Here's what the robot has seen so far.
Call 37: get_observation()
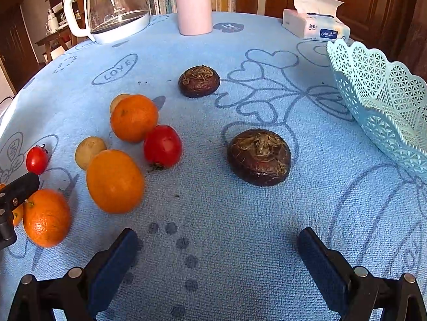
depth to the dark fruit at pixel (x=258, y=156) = 4.6 in
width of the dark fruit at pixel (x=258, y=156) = 1.6 in
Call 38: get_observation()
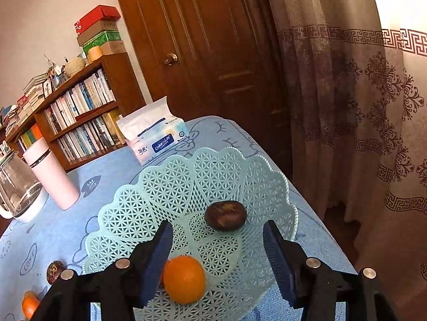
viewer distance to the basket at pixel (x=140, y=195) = 9.8 in
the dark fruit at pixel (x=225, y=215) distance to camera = 7.7 in
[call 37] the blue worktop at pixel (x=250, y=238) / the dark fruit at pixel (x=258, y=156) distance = 1.9 in
